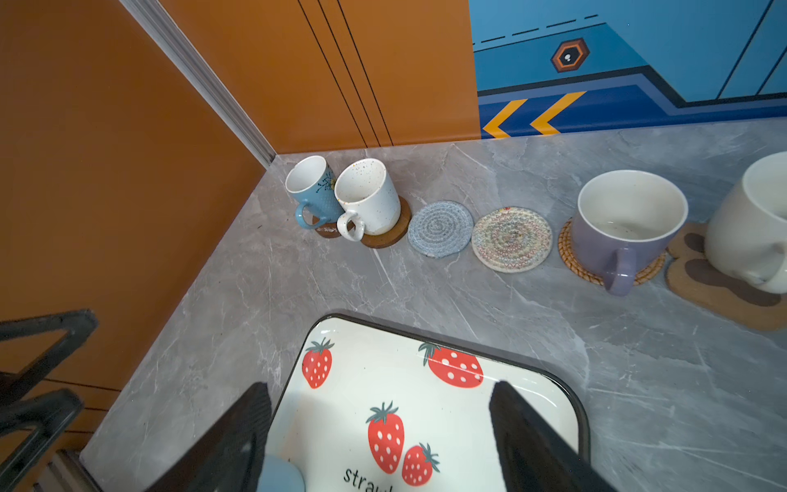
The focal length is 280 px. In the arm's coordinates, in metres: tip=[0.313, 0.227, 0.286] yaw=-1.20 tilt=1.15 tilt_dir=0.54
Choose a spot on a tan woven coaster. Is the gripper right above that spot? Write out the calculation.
Tan woven coaster: at (651, 270)
Spot straight below the gripper: (473, 440)
Error right in the picture ≈ 0.231 m
Error up in the picture ≈ 0.144 m
Picture right, in the arm's axes = (cos(yaw), sin(yaw)) = (cos(-1.20), sin(-1.20)) = (0.362, -0.932)
Picture up, in the arm's axes = (-sin(yaw), cos(yaw)) = (0.932, 0.362)
Move = error right · picture right + error up · picture up = 0.231 · (0.362, -0.932) + 0.144 · (0.932, 0.362) = (0.218, -0.163) m
New position = tip + move = (0.313, 0.227) + (0.218, -0.163) = (0.531, 0.064) m
Distance to move = √(0.218² + (-0.163)²) = 0.272 m
Lined up (within 0.02 m)? 0.272 ≥ 0.02, so no
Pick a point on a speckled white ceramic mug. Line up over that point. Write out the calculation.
Speckled white ceramic mug: at (378, 219)
Spot straight below the gripper: (473, 440)
Error right in the picture ≈ -0.086 m
Error up in the picture ≈ 0.272 m
Picture right, in the arm's axes = (cos(yaw), sin(yaw)) = (cos(-1.20), sin(-1.20)) = (0.362, -0.932)
Picture up, in the arm's axes = (-sin(yaw), cos(yaw)) = (0.932, 0.362)
Move = error right · picture right + error up · picture up = -0.086 · (0.362, -0.932) + 0.272 · (0.932, 0.362) = (0.222, 0.179) m
New position = tip + move = (0.313, 0.227) + (0.222, 0.179) = (0.535, 0.406) m
Distance to move = √(0.222² + 0.179²) = 0.285 m
Already lined up (within 0.02 m)? 0.285 ≥ 0.02, so no
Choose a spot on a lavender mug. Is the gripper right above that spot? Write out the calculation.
Lavender mug: at (632, 207)
Spot straight below the gripper: (473, 440)
Error right in the picture ≈ 0.225 m
Error up in the picture ≈ 0.198 m
Picture right, in the arm's axes = (cos(yaw), sin(yaw)) = (cos(-1.20), sin(-1.20)) = (0.362, -0.932)
Picture up, in the arm's axes = (-sin(yaw), cos(yaw)) = (0.932, 0.362)
Move = error right · picture right + error up · picture up = 0.225 · (0.362, -0.932) + 0.198 · (0.932, 0.362) = (0.266, -0.138) m
New position = tip + move = (0.313, 0.227) + (0.266, -0.138) = (0.579, 0.089) m
Distance to move = √(0.266² + (-0.138)²) = 0.300 m
Lined up (within 0.02 m)? 0.300 ≥ 0.02, so no
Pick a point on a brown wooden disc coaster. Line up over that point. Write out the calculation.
Brown wooden disc coaster: at (695, 277)
Spot straight below the gripper: (473, 440)
Error right in the picture ≈ 0.262 m
Error up in the picture ≈ 0.128 m
Picture right, in the arm's axes = (cos(yaw), sin(yaw)) = (cos(-1.20), sin(-1.20)) = (0.362, -0.932)
Picture up, in the arm's axes = (-sin(yaw), cos(yaw)) = (0.932, 0.362)
Move = error right · picture right + error up · picture up = 0.262 · (0.362, -0.932) + 0.128 · (0.932, 0.362) = (0.214, -0.198) m
New position = tip + move = (0.313, 0.227) + (0.214, -0.198) = (0.527, 0.029) m
Distance to move = √(0.214² + (-0.198)²) = 0.292 m
Already lined up (within 0.02 m)? 0.292 ≥ 0.02, so no
